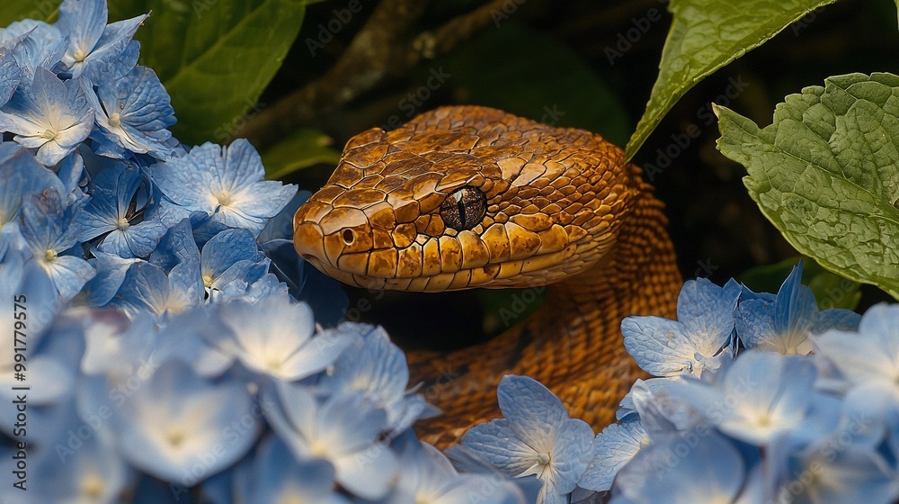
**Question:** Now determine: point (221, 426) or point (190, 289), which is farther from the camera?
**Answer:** point (190, 289)

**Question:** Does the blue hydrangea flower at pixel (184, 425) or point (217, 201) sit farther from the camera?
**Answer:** point (217, 201)

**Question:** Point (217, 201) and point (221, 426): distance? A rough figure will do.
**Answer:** about 77 mm

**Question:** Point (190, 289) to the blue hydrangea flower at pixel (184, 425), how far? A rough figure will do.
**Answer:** about 48 mm

